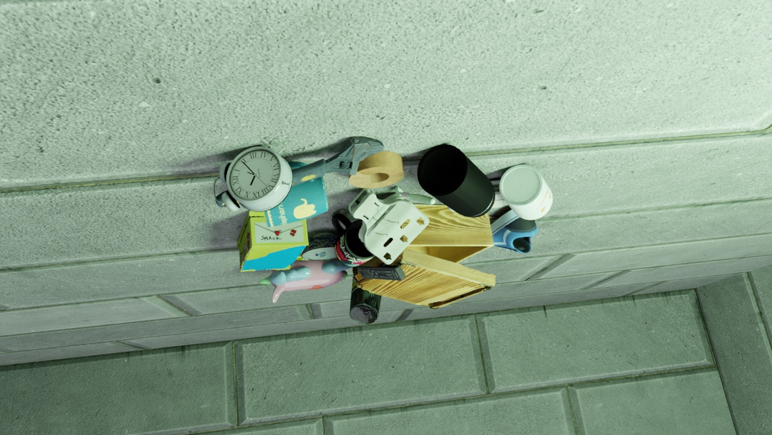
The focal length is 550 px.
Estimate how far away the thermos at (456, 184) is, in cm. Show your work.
Edge pixels: (425, 153), (486, 213)
Actual size across the line of sight ≈ 15.0 cm
Size in pixels = √((486 - 425)² + (213 - 153)²) = 86 px
Distance from the camera = focal length · actual size / size in pixels = 550 · 15.0 / 86 = 95.9 cm
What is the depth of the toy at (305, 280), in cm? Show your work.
Edge pixels: (273, 291), (349, 268)
Actual size across the line of sight ≈ 20.8 cm
Size in pixels = √((349 - 273)² + (291 - 268)²) = 79 px
Distance from the camera = focal length · actual size / size in pixels = 550 · 20.8 / 79 = 144.8 cm
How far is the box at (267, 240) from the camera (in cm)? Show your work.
Edge pixels: (237, 241), (308, 241)
Actual size across the line of sight ≈ 15.2 cm
Size in pixels = 308 - 237 = 71 px
Distance from the camera = focal length · actual size / size in pixels = 550 · 15.2 / 71 = 117.7 cm
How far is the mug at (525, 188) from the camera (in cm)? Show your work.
Edge pixels: (507, 169), (544, 215)
Actual size across the line of sight ≈ 11.3 cm
Size in pixels = √((544 - 507)² + (215 - 169)²) = 59 px
Distance from the camera = focal length · actual size / size in pixels = 550 · 11.3 / 59 = 105.3 cm
